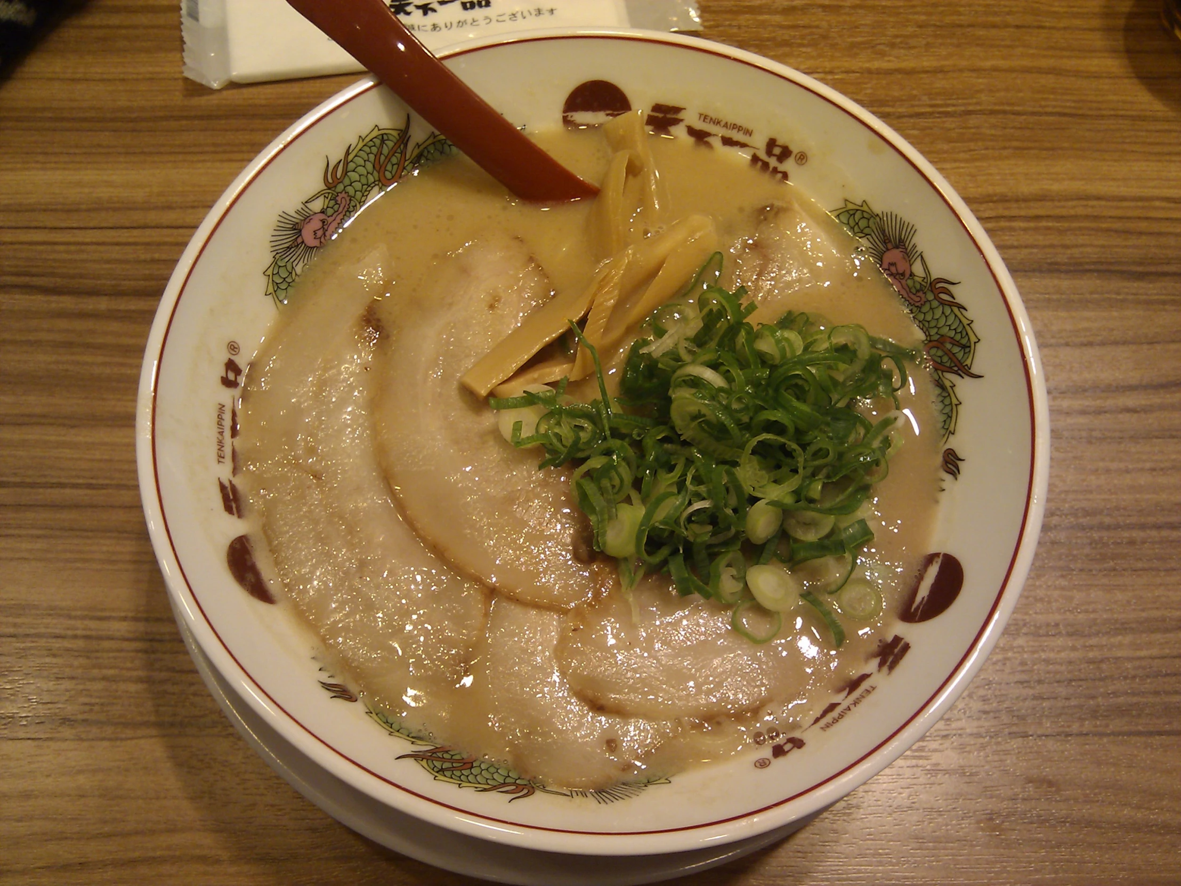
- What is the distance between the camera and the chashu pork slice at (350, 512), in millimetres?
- around 188 millimetres
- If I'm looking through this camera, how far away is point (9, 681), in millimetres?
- around 190 millimetres
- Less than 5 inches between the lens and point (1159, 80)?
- nope
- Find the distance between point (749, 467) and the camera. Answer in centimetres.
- around 17.3 centimetres
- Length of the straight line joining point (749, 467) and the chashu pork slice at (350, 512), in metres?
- around 0.091 metres
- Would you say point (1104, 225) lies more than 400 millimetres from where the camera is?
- nope
